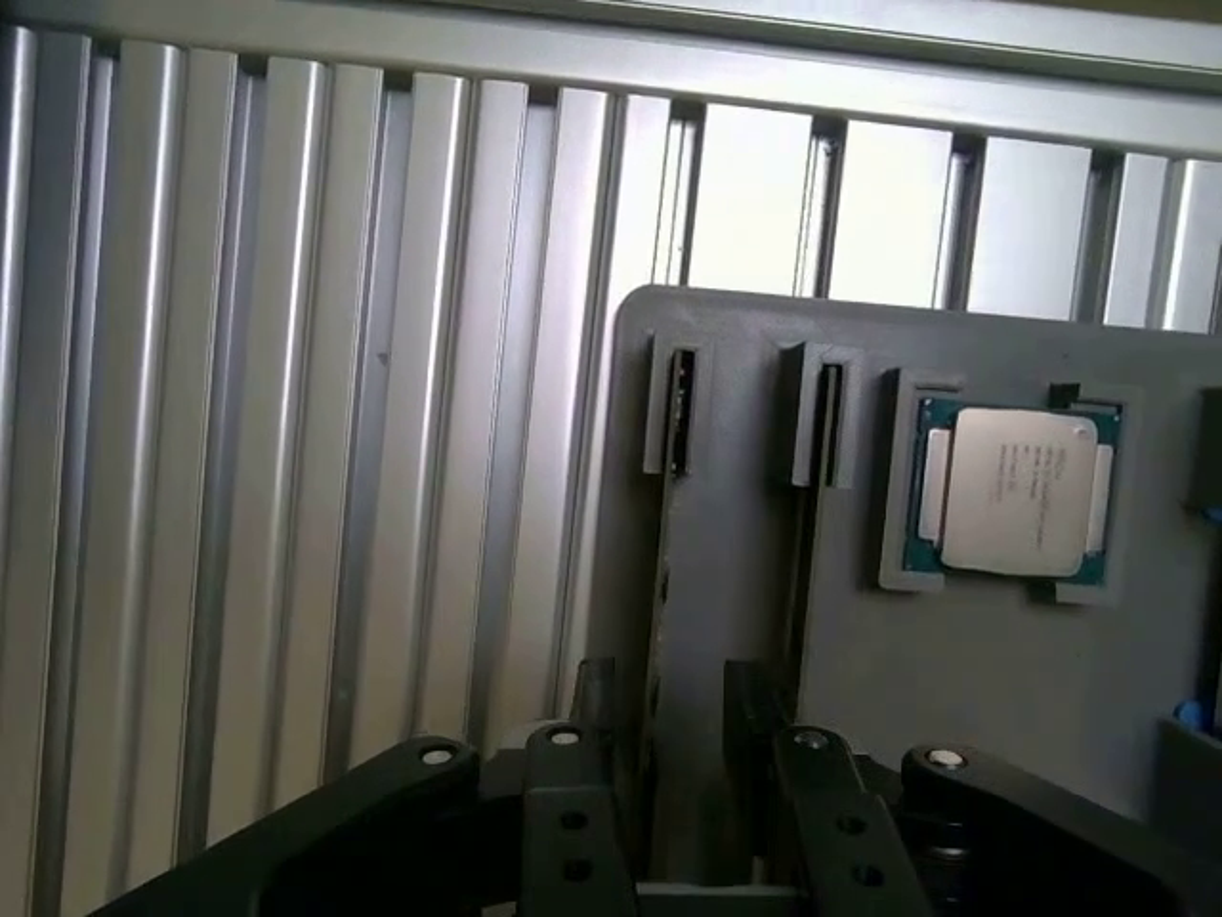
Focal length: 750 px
The square silver processor chip at (1020, 478) width? Round it.
0.04 m.
Tell me the distance from the viewpoint to the square silver processor chip at (1020, 478).
1) 0.19 m
2) 0.06 m
3) 0.34 m
4) 0.11 m
1
